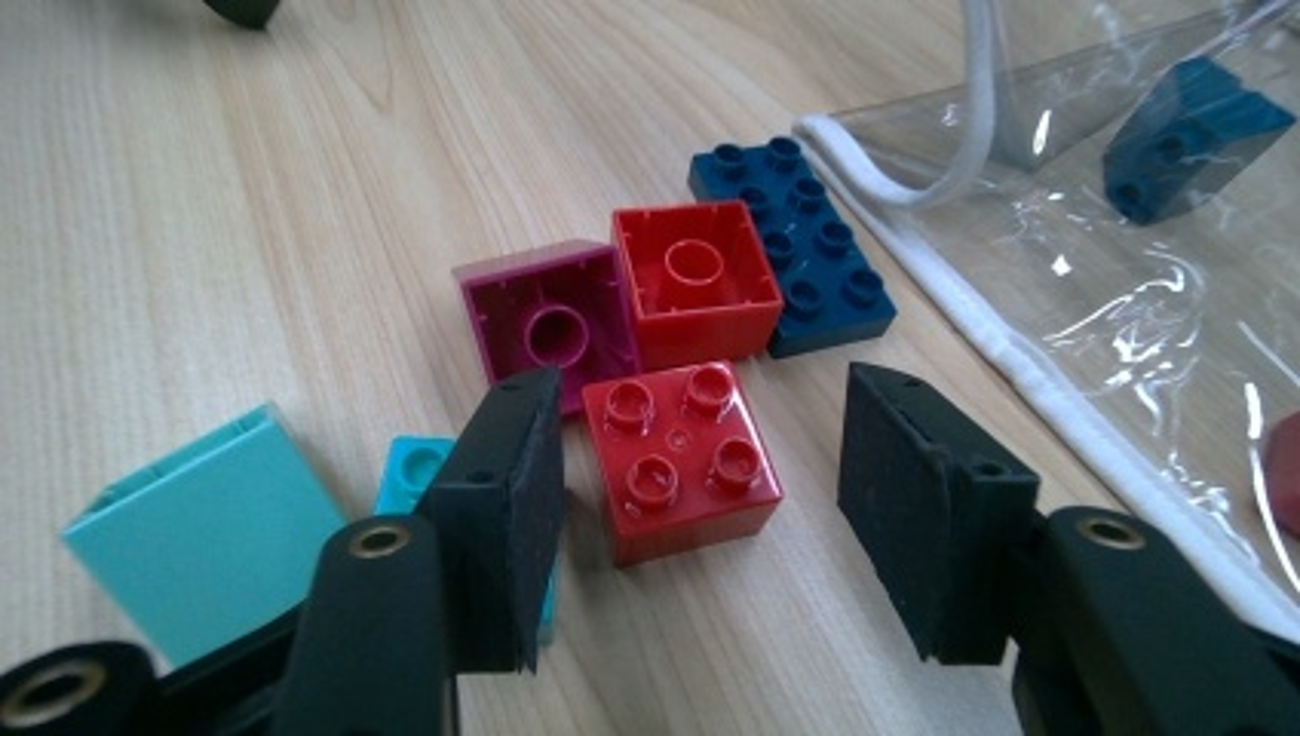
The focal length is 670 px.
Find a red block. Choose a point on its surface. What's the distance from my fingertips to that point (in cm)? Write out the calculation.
Where the fingertips would meet: at (701, 407), depth ≈ 11.2 cm
Red block: at (685, 455), depth ≈ 12.4 cm
Ahead = object depth - fingertip depth = 12.4 - 11.2 = 1.2 cm
Right of the fingertips ≈ -0.2 cm
Down from the fingertips ≈ 1.0 cm
Total distance = √(ahead² + right² + down²) = √(1.2² + (-0.2)² + 1.0²) = 1.6 cm
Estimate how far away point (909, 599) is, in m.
0.082
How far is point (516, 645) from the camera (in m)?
0.073
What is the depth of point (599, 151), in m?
0.195
